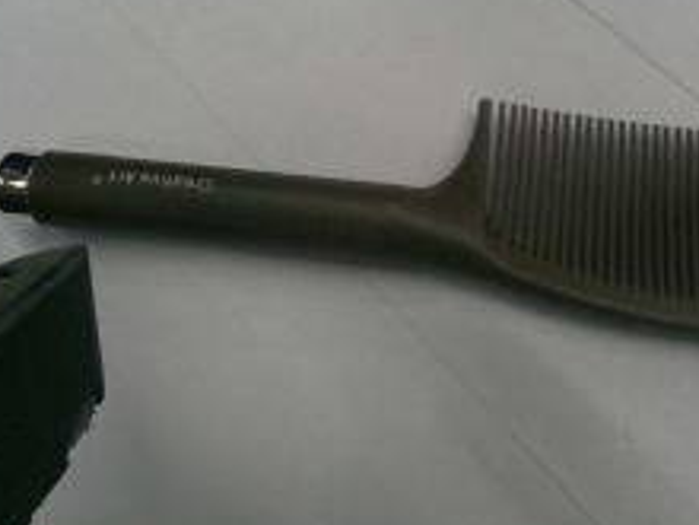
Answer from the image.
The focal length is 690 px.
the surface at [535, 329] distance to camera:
16 centimeters
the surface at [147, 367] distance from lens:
17 centimeters
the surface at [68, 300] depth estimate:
9 centimeters
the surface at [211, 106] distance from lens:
19 centimeters
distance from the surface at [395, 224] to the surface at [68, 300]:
8 centimeters
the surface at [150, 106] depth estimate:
19 centimeters
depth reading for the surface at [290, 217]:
16 centimeters
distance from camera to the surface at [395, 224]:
16 centimeters
